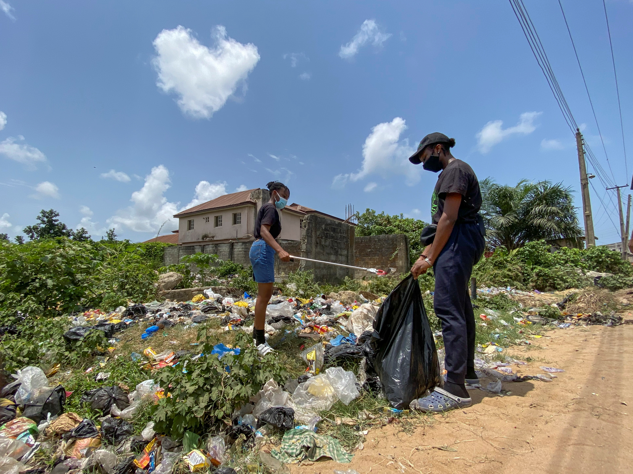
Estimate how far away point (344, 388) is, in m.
2.012
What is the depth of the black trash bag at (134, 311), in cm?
441.8
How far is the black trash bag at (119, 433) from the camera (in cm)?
173.2
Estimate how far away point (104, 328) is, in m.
3.557
